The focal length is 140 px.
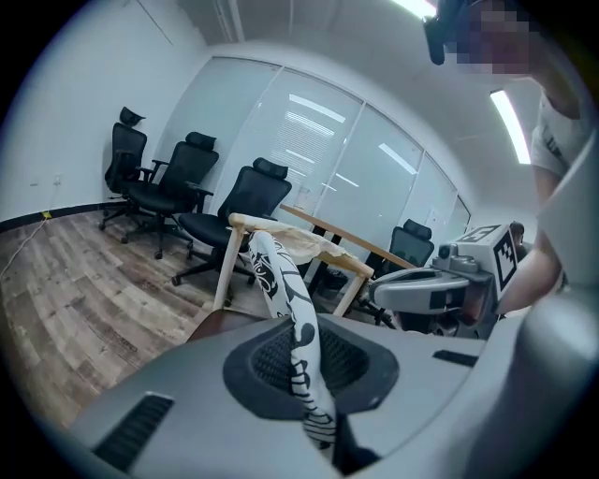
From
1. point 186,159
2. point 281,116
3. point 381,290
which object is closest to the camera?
point 381,290

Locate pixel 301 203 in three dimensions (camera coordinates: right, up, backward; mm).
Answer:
(-1, 250, -915)

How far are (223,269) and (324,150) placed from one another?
153.0 centimetres

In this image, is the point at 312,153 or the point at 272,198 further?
the point at 312,153

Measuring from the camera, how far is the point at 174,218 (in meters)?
1.096

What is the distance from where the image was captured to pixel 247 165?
51.85 inches

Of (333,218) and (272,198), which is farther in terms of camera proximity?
(333,218)

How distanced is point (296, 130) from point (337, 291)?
71.60 inches

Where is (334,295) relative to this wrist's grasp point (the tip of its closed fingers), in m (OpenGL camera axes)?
(0.361, -0.561, -1.412)

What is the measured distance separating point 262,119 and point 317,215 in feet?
4.008

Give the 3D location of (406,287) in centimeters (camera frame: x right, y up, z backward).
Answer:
(10.4, -4.7, -11.8)

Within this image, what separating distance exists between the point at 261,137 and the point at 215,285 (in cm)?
147.0

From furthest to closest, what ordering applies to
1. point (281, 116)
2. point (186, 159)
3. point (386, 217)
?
point (386, 217) → point (281, 116) → point (186, 159)

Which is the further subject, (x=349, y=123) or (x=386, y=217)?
(x=386, y=217)

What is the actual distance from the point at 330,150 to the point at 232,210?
1.176 m

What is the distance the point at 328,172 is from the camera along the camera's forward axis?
1409 mm

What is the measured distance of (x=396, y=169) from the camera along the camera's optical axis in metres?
1.457

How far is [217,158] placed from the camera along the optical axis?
3.930 feet

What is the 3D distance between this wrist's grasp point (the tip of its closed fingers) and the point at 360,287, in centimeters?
34.0

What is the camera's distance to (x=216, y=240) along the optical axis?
704mm

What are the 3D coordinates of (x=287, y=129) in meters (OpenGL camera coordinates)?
(-0.149, 1.177, -1.256)

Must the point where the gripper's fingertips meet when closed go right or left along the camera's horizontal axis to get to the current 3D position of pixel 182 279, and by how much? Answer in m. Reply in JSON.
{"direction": "left", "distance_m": 0.864}

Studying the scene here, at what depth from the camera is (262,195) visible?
119.9 centimetres

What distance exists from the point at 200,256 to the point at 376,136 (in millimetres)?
2241

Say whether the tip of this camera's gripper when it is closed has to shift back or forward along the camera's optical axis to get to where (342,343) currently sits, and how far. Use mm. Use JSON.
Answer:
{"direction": "back", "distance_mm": 39}

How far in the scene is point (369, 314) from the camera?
136.9 cm

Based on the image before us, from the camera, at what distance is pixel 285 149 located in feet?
4.303
